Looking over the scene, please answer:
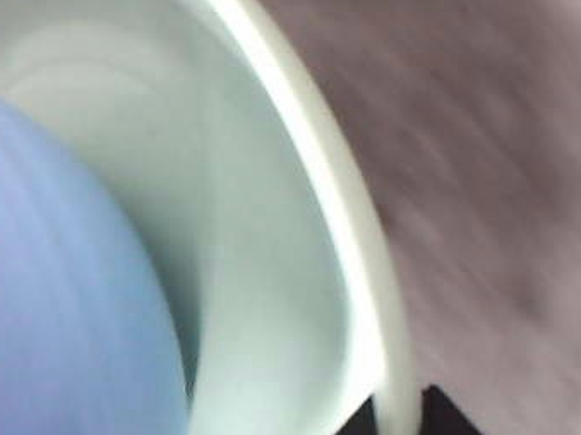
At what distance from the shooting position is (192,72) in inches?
5.97

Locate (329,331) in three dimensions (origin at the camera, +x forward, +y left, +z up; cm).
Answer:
(13.7, -0.7, -2.0)

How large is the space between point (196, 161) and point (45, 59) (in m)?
0.046

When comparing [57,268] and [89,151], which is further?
[89,151]

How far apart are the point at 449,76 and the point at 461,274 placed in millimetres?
40

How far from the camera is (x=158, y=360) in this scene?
0.494 feet

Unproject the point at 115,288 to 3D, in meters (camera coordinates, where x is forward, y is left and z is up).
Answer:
(0.147, 0.031, -0.013)

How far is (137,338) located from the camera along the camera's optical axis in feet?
0.483

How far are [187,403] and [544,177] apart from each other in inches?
3.37

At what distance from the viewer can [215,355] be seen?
16.1 cm

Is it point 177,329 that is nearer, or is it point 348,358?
point 348,358

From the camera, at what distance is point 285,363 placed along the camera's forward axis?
0.148m

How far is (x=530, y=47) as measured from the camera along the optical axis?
0.465 feet

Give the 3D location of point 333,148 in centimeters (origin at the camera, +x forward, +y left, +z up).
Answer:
(12.2, -0.7, 1.1)

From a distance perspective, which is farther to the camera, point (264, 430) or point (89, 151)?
point (89, 151)

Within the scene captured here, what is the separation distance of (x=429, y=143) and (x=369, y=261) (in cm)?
4.3

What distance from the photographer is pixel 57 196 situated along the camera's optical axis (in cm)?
14.6

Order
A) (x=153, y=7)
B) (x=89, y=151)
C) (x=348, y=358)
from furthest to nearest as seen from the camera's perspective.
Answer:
(x=89, y=151), (x=153, y=7), (x=348, y=358)

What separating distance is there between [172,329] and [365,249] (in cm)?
5.5

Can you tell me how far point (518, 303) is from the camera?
0.147 m

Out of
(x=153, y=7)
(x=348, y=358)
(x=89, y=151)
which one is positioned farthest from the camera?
(x=89, y=151)

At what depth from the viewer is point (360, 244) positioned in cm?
12.0

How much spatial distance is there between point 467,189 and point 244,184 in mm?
44
